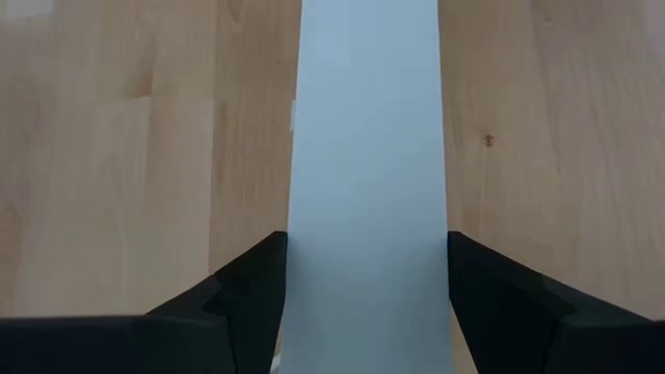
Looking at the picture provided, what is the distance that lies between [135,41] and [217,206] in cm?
13.3

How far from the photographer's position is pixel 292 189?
0.368ft

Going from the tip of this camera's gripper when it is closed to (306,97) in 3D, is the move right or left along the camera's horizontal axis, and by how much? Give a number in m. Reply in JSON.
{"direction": "left", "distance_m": 0.021}

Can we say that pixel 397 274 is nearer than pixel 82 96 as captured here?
Yes

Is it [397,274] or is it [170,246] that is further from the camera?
[170,246]

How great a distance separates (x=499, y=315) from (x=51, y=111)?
0.945 ft

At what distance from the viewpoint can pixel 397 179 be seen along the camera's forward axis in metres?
0.111

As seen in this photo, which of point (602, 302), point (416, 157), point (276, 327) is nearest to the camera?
point (602, 302)

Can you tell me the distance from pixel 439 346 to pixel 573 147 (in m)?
0.117

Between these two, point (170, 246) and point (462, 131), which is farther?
point (170, 246)

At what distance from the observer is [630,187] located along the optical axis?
0.147 m

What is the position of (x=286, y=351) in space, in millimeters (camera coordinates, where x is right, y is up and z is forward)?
(-15, -49, 101)

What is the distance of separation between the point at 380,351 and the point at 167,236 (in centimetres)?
14.3

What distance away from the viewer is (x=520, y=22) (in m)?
0.170

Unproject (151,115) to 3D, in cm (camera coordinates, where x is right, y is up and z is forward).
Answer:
(-11.5, 4.5, 20.9)

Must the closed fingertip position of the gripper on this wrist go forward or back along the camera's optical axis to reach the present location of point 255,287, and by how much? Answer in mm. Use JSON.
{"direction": "back", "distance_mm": 37}

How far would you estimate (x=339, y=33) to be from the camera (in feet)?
0.396

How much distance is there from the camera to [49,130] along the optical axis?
0.225m

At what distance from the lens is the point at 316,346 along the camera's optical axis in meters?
0.102

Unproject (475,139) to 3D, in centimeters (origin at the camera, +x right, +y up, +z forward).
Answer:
(6.8, 2.3, 16.5)

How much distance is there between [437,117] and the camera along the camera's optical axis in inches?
4.45

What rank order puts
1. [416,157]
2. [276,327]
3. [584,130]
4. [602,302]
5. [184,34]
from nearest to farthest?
[602,302] → [276,327] → [416,157] → [584,130] → [184,34]

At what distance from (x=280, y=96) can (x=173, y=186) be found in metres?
0.082

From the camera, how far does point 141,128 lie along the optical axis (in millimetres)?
209

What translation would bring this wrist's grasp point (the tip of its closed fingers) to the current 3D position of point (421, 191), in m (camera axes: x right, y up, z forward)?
(0.017, 0.017, 0.000)

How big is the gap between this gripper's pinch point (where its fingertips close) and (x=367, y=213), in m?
0.010

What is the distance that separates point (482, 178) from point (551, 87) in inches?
2.17
